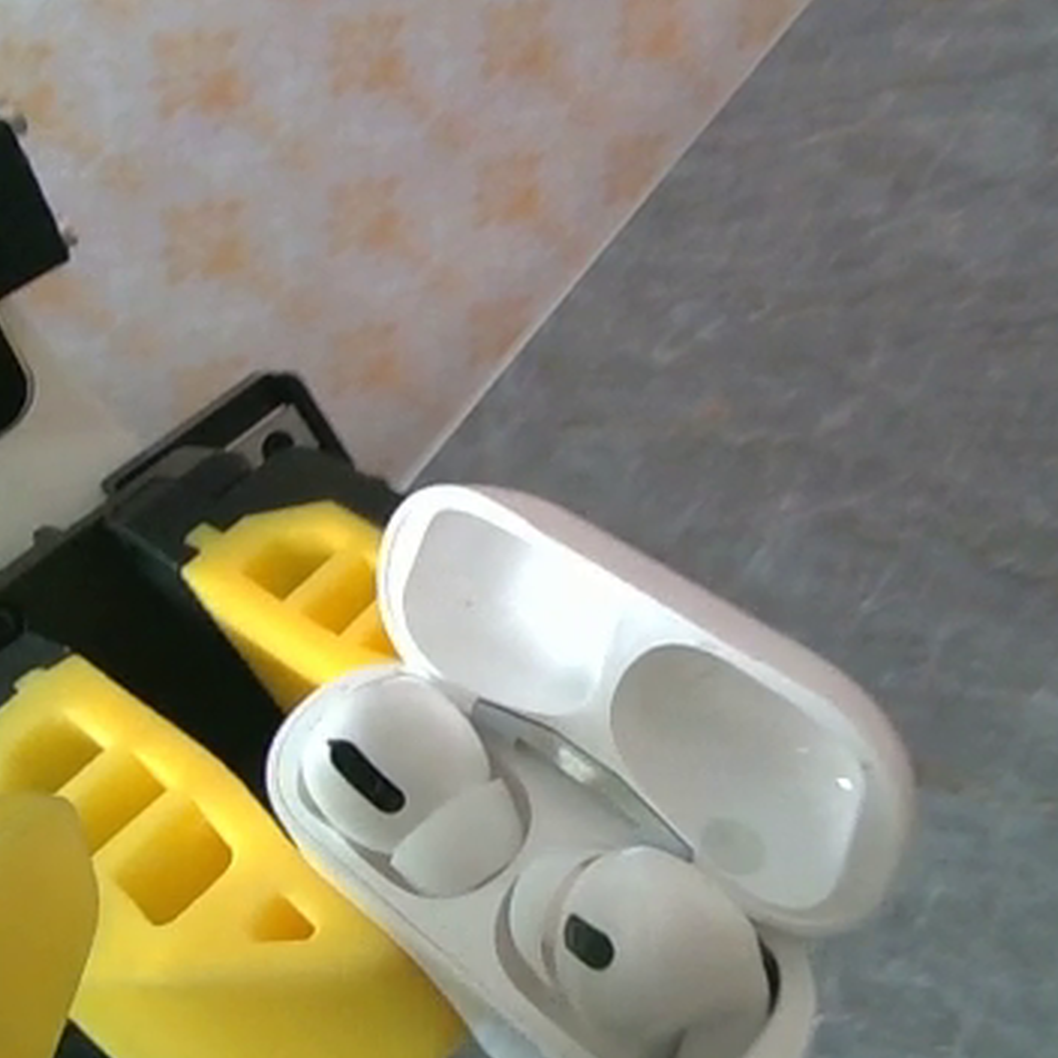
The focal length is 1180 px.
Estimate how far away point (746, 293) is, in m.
0.61
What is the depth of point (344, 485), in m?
0.16
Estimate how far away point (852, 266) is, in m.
0.57
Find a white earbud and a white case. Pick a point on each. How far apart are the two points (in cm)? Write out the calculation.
White earbud: pixel (401, 779), depth ≈ 10.7 cm
White case: pixel (761, 755), depth ≈ 10.4 cm
Difference in the image plane ≈ 3.3 cm
Depth difference = 10.7 - 10.4 = 0.3 cm
Straight-line distance = √(difference in the image plane² + depth difference²) = √(3.3² + 0.3²) = 3.3 cm
